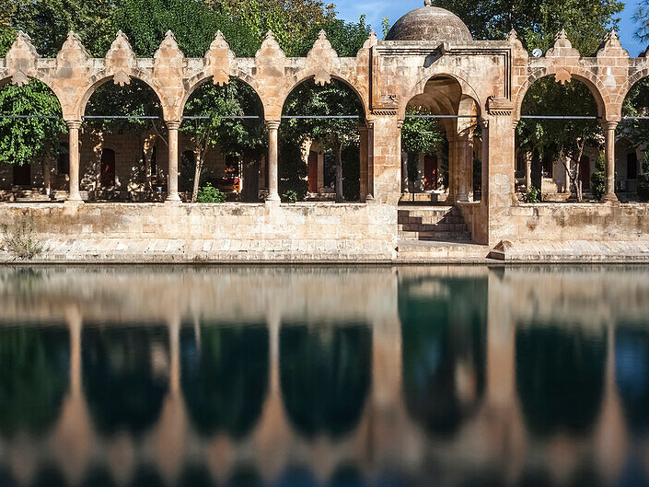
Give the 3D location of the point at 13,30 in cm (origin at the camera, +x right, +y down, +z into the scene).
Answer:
(-1068, -730, 2255)

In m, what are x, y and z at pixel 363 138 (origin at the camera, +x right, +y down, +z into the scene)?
(0.99, -2.72, 17.89)

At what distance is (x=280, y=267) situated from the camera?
1364 cm

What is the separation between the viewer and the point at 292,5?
30.3 m

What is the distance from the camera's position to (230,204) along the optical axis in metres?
14.8

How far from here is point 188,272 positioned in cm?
1286

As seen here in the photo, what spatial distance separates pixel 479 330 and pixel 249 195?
20013mm

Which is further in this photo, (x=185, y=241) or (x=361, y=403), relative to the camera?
(x=185, y=241)

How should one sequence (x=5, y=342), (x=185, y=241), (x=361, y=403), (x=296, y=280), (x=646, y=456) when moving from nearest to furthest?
(x=646, y=456) → (x=361, y=403) → (x=5, y=342) → (x=296, y=280) → (x=185, y=241)

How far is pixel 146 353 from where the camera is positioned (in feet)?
23.8

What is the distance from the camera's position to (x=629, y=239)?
15255 mm

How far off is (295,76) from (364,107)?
1646 mm

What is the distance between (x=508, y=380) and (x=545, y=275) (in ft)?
22.0

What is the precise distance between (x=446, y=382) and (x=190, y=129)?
14.2 meters

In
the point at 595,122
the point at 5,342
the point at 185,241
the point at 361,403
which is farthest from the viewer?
the point at 595,122

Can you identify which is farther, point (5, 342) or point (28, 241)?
point (28, 241)

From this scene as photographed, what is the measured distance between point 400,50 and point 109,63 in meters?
6.36

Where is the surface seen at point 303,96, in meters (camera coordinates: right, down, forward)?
(-0.61, -4.22, 19.55)

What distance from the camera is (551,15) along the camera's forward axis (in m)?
22.3

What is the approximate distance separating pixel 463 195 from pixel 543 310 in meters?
8.48

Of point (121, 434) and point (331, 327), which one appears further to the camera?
point (331, 327)

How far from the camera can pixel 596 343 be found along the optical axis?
26.4 ft

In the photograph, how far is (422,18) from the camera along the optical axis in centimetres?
1641
